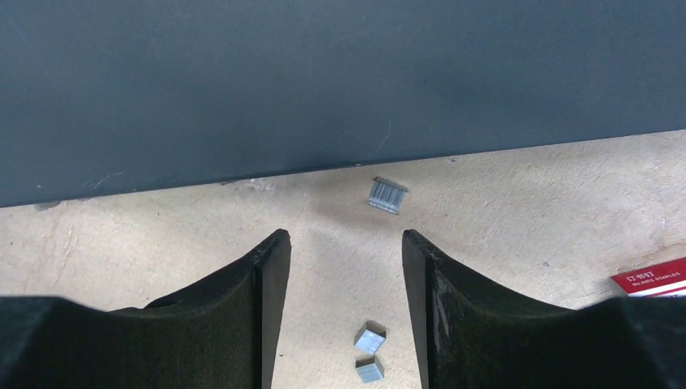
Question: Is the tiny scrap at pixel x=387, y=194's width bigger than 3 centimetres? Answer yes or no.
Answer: no

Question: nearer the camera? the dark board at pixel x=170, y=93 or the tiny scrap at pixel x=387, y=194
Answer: The dark board, by the look of it.

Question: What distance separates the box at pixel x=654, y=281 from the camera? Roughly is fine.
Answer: I'd estimate 16 centimetres.

